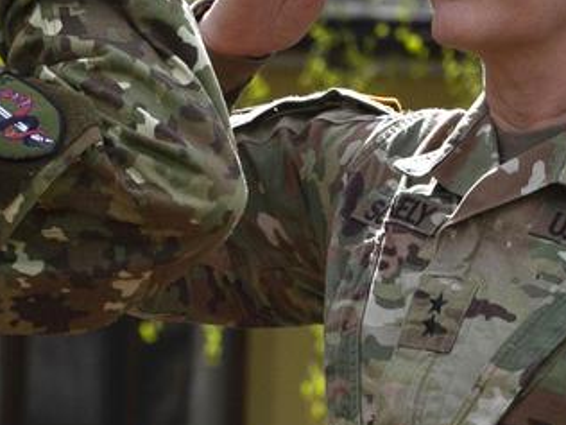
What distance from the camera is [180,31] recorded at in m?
4.56

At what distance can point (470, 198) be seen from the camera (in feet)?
18.9

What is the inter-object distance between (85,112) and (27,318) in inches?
9.5

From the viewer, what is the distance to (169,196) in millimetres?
4402

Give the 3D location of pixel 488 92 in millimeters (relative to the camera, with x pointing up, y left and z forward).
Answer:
(148, -253, 6030)

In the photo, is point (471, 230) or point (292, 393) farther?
point (292, 393)

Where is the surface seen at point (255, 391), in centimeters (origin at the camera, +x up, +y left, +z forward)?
(-79, 12, 2159)

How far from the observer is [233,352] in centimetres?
2153

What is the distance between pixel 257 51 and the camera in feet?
20.9

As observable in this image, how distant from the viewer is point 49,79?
443 centimetres

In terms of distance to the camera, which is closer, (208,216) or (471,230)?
(208,216)

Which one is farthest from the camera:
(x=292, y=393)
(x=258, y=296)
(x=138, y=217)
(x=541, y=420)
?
(x=292, y=393)

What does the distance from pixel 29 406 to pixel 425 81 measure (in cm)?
240

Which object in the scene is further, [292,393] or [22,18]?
[292,393]

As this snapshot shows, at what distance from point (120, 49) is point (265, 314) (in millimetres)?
2030

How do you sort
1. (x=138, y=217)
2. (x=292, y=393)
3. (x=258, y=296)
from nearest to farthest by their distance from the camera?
(x=138, y=217) < (x=258, y=296) < (x=292, y=393)

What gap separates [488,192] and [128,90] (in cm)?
139

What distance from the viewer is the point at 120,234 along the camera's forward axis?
176 inches

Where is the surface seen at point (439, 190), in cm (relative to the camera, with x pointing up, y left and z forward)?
(3, -19, 590)

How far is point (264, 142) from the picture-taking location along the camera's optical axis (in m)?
6.38

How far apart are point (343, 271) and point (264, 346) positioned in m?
15.4

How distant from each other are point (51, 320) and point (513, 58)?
1.42 metres

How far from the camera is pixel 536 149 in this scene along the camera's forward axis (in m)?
5.77
